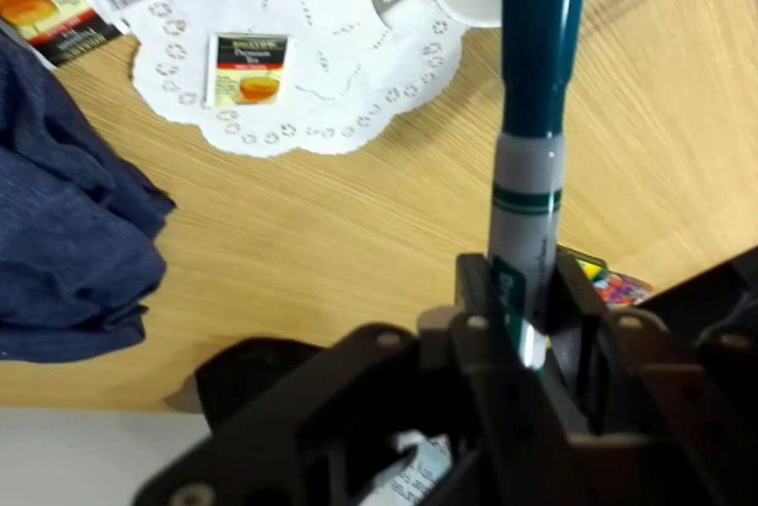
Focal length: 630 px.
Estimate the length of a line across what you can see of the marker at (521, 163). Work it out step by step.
Real span: about 1.6 cm
Endpoints: (495, 161), (564, 168)
Span in pixels = sqrt((564 - 495)^2 + (168 - 161)^2) = 69 px
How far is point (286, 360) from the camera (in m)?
0.848
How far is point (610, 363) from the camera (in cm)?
11.9
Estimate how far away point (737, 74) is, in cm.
64.8
